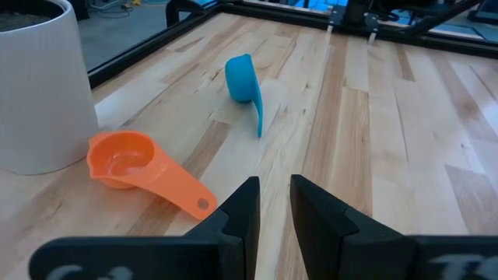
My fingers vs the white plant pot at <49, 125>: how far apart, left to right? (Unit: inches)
Left 7.8 inches
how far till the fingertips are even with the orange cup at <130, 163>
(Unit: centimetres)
Approximately 14.1 centimetres
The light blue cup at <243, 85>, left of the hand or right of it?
Left
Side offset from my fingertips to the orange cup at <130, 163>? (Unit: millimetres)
Left 137 millimetres
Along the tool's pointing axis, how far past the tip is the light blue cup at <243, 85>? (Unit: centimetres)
Approximately 25.3 centimetres
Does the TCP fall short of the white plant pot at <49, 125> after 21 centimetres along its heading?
No
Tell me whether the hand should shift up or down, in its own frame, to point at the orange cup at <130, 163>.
Down
